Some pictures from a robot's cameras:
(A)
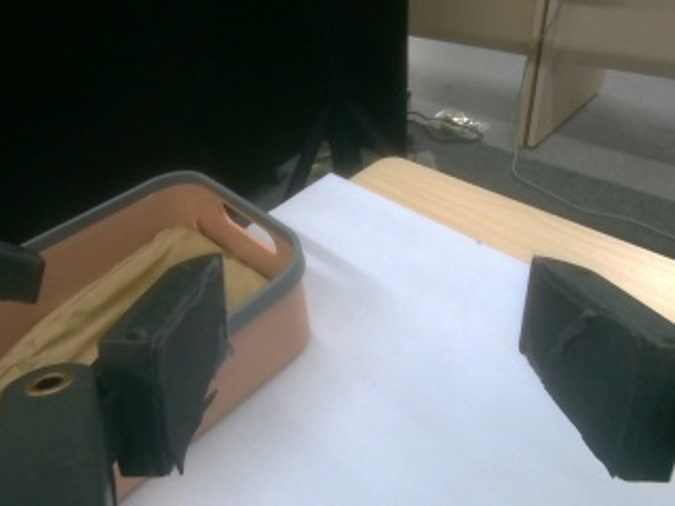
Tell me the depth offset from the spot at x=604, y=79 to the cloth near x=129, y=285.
Looks like -1613 mm.

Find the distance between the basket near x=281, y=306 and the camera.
That's 303 mm.

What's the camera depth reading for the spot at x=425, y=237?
The spot at x=425, y=237 sits about 434 mm away.

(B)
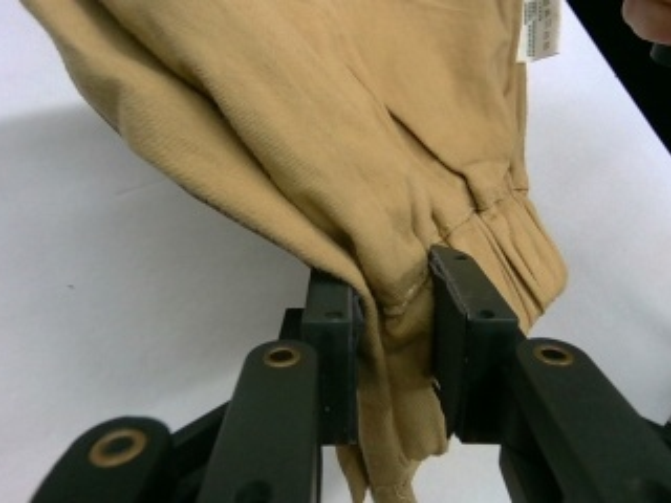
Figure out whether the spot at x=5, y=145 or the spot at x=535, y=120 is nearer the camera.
The spot at x=5, y=145 is in front.

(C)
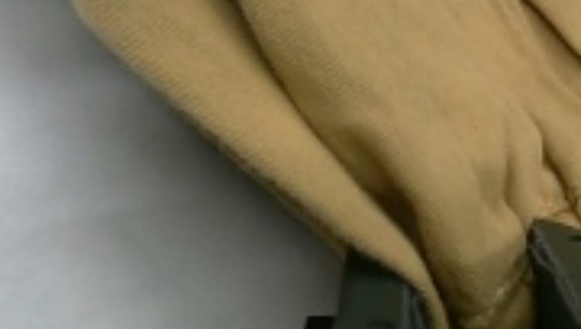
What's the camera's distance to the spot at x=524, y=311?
It's about 91 mm away.

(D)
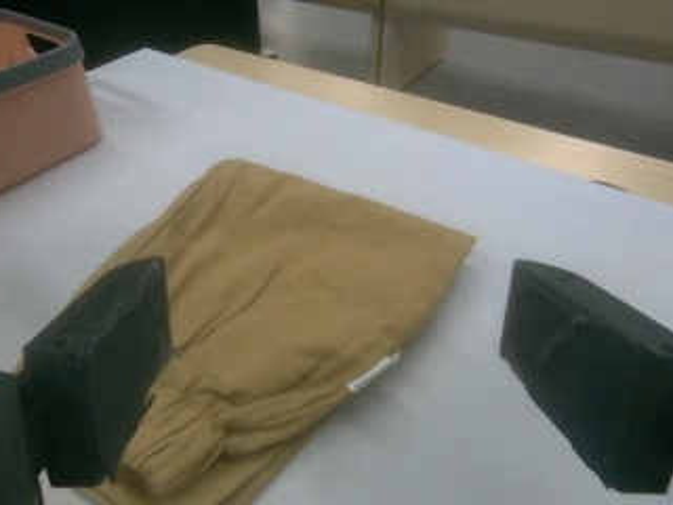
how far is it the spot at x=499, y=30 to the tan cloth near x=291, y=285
It comes to 1580 mm.

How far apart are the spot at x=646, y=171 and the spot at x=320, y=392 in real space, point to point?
I get 358 mm.

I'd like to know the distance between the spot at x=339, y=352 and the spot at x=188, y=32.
Somewhere around 1429 mm.

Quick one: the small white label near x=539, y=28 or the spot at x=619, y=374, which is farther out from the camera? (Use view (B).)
The spot at x=619, y=374 is deeper.

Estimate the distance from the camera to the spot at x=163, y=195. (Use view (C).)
Somewhere near 118 mm.

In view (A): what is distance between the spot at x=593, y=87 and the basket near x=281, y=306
Best guess: 2086 mm.

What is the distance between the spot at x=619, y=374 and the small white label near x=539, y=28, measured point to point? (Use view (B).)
The distance is about 244 mm.

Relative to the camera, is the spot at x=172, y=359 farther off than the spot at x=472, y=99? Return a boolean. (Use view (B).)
True

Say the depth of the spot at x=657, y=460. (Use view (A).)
Approximately 69 mm.

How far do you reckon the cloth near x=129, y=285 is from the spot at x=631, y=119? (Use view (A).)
roughly 2038 mm

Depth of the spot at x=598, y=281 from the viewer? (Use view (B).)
340 mm, roughly.

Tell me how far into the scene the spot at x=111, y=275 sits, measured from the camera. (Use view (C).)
Maybe 112 mm.

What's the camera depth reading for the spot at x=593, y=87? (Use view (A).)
Approximately 1914 mm.

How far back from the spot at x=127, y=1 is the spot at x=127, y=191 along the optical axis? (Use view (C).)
About 36 mm.

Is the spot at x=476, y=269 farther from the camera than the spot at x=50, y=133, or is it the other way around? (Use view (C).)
The spot at x=50, y=133 is further.

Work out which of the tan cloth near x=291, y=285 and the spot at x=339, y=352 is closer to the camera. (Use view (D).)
The spot at x=339, y=352 is nearer the lens.

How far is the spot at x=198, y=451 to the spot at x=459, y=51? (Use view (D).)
~2465 mm

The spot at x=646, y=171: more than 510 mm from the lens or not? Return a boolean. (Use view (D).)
False

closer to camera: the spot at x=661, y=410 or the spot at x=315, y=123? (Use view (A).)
The spot at x=661, y=410.

